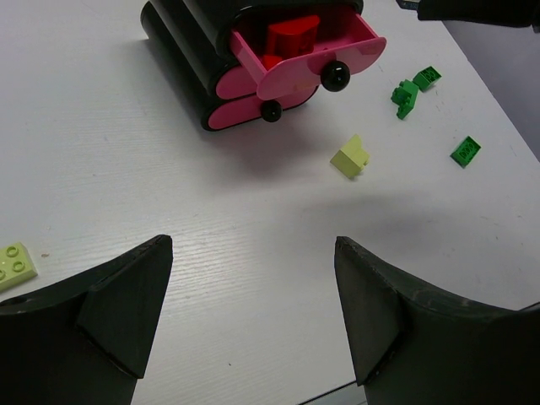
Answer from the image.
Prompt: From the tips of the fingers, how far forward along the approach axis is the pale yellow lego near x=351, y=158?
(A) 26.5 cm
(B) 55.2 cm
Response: (A)

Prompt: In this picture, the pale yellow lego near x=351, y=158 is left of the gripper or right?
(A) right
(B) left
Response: (A)

